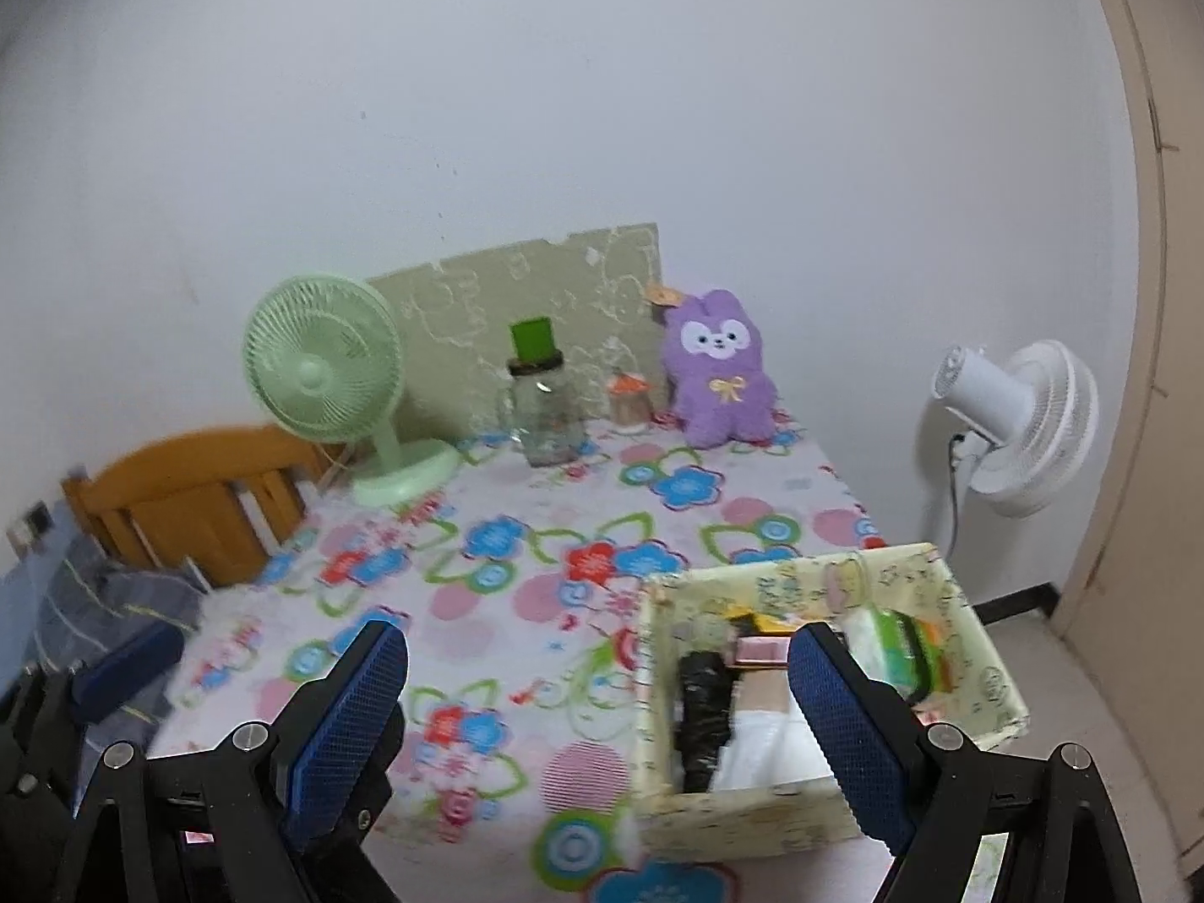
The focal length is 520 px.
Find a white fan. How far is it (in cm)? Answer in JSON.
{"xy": [1013, 421], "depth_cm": 57.8}
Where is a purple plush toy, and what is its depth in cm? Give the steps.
Position in the image: (714, 372)
Edge pixels: (665, 375), (764, 365)
Size in pixels = √((764 − 665)² + (375 − 365)²) = 100 px
Actual size ≈ 13.4 cm
Depth = focal length × actual size / size in pixels = 520 × 13.4 / 100 = 69.7 cm
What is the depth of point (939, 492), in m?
0.865
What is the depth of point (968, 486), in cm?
67.5
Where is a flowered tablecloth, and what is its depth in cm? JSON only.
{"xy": [516, 584], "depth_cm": 48.9}
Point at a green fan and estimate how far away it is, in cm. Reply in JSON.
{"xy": [320, 372], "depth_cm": 52.3}
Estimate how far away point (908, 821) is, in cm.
5.5
